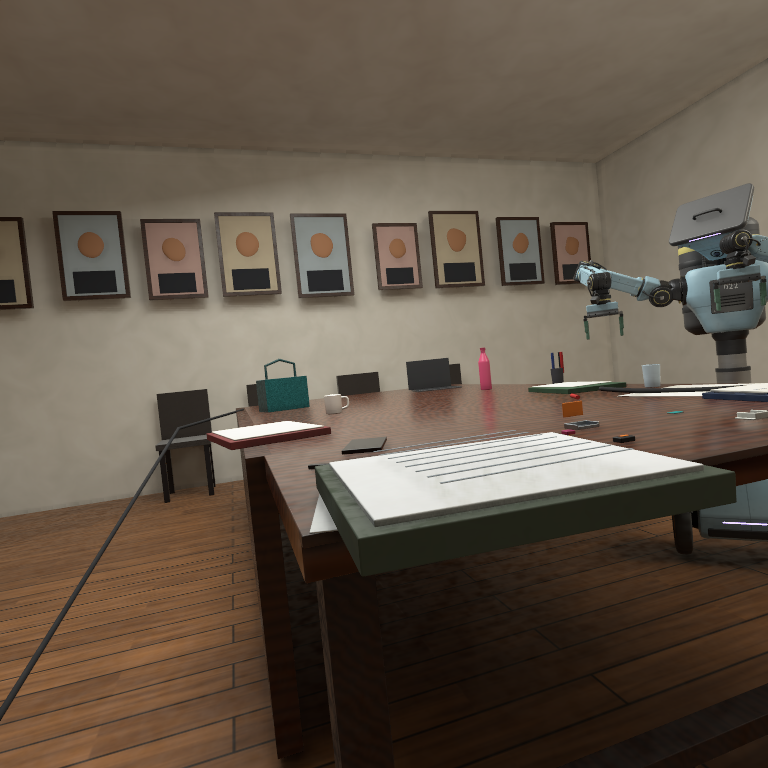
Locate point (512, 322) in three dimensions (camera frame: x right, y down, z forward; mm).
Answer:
(1511, -723, 5732)

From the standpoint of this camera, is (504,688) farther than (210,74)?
No

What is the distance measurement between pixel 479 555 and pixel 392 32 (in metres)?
3.43

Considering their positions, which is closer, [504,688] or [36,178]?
[504,688]

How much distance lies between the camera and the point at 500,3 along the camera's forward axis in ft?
10.46

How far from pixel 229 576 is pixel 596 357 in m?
5.18

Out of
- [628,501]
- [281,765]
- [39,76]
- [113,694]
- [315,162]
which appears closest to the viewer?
[628,501]

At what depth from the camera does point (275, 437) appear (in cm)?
139.7

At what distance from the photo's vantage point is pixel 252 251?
4677 mm

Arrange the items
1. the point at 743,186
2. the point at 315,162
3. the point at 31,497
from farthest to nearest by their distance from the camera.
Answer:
the point at 315,162, the point at 31,497, the point at 743,186

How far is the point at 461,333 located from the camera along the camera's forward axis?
5.53 metres

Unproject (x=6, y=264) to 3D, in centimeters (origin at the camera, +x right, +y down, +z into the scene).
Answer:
(-317.2, -100.4, 409.6)

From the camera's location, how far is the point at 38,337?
4.30 m

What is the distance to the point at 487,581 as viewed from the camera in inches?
81.96

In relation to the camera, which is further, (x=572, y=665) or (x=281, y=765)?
(x=572, y=665)

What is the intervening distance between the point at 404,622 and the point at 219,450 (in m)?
3.39

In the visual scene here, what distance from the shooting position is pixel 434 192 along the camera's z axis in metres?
5.44

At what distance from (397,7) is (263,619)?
3.59 meters

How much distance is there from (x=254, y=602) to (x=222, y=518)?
1.51 m

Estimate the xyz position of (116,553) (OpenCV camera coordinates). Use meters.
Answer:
(-1.616, 1.024, 2.945)

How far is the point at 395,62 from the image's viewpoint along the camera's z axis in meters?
3.69

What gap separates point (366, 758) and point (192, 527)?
9.790 feet

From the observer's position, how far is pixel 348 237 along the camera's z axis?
496.9 centimetres
